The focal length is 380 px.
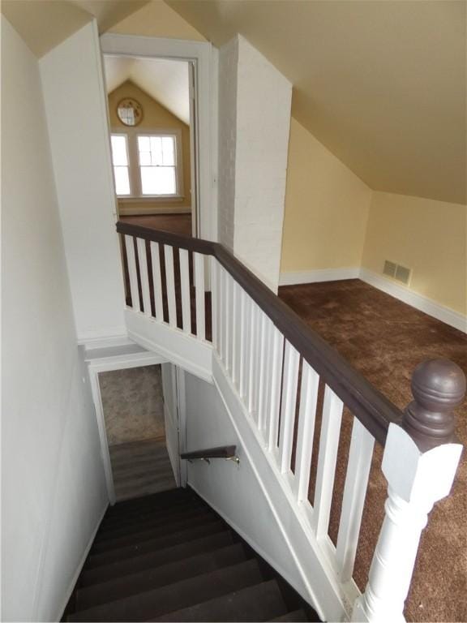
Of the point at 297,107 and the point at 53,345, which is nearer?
the point at 53,345

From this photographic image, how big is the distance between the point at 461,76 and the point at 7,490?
2.65m

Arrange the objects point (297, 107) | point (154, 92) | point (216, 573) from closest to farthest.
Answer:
point (216, 573) → point (297, 107) → point (154, 92)

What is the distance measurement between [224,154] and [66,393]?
88.6 inches

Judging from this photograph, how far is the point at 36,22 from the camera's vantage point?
193 centimetres

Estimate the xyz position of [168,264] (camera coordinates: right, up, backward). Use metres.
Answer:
(-0.46, 0.34, -2.68)

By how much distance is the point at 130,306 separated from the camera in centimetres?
333

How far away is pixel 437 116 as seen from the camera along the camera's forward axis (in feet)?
7.18

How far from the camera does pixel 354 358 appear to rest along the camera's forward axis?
8.93 feet

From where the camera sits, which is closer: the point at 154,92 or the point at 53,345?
the point at 53,345

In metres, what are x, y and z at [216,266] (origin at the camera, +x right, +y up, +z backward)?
(-0.11, 0.27, -2.29)

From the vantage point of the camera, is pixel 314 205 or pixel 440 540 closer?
pixel 440 540

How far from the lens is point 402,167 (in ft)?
10.2

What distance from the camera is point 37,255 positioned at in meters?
2.11

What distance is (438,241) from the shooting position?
10.8 ft

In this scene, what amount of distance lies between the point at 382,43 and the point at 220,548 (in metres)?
3.09

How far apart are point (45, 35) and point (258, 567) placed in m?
3.25

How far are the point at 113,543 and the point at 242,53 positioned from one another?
3995mm

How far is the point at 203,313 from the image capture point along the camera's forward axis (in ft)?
8.52

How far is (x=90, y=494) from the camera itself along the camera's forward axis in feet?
11.3

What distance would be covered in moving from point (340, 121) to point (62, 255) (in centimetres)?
242

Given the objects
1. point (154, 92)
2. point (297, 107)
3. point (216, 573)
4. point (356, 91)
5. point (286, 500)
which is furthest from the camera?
point (154, 92)

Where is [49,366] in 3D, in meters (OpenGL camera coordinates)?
(-1.06, -0.32, -2.18)
